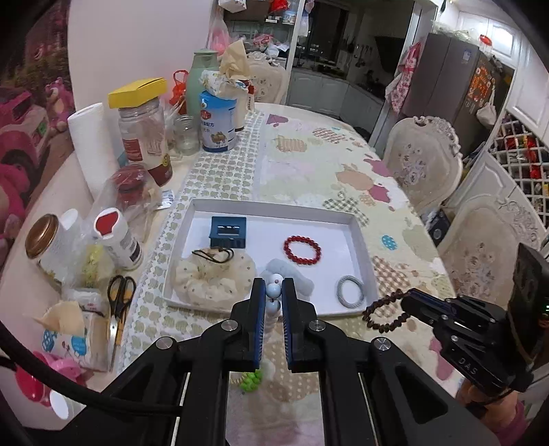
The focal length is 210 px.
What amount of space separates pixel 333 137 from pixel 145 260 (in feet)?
2.43

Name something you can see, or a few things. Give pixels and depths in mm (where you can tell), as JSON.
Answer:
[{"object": "blue-and-white tin", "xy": [218, 125], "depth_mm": 496}, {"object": "shallow white rectangular cardboard tray", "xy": [275, 208], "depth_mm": 411}, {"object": "white paper towel roll", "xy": [93, 144]}, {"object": "tissue pack", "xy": [69, 338]}, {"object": "thin black elastic hair band", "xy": [213, 255]}, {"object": "yellow lid", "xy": [138, 94], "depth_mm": 256}]

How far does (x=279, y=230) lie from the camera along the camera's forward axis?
40.6 centimetres

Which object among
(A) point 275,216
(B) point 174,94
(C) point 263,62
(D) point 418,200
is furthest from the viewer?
(C) point 263,62

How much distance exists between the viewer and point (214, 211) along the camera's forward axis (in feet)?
1.34

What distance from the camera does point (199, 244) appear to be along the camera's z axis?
360 millimetres

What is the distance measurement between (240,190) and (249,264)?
0.20 m

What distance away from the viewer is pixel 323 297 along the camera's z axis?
0.33 meters

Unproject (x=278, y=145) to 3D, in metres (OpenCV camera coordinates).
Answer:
(0.013, -0.266, 0.625)

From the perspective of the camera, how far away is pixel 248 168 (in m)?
0.52

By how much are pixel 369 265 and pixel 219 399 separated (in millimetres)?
360

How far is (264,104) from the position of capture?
870 millimetres

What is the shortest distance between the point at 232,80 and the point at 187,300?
0.47 metres

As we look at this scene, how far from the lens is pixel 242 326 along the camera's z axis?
8.1 centimetres

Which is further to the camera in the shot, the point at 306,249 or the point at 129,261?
the point at 306,249

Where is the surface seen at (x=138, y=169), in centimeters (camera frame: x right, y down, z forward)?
(-26.7, -12.0, 34.0)

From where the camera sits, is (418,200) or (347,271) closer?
(347,271)

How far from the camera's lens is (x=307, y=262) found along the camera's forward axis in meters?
0.36
